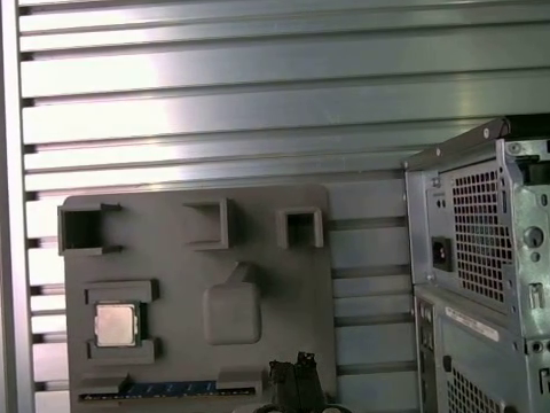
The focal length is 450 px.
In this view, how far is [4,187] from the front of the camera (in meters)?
0.381

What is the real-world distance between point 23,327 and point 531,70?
48.2cm

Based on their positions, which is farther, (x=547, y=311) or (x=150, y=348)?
(x=150, y=348)

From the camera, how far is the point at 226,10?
384 millimetres

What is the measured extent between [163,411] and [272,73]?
292 mm

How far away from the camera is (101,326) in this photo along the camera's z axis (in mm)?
356

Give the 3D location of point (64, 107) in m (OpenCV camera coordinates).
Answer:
(-0.180, -0.085, 0.382)

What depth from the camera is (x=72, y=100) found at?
15.08 inches

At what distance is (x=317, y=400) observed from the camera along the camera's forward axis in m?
0.127

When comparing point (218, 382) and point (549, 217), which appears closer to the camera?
point (549, 217)

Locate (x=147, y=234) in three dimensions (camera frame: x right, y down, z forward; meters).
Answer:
(-0.105, 0.023, 0.373)

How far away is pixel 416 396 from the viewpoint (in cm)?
37.4

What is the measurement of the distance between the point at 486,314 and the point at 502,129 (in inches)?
4.16

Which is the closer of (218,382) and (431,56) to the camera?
(218,382)

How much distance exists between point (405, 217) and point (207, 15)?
0.239 m

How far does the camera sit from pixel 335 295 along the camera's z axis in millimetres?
378

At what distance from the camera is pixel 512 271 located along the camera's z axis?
21.1 cm

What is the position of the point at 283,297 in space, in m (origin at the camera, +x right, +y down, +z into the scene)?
(0.007, 0.075, 0.373)

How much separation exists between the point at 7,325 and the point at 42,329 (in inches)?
1.27

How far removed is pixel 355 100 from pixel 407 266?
14.6 centimetres

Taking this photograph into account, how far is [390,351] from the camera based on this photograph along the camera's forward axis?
0.376 m

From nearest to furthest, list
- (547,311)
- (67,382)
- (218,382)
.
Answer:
(547,311), (218,382), (67,382)

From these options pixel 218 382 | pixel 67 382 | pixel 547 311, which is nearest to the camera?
pixel 547 311
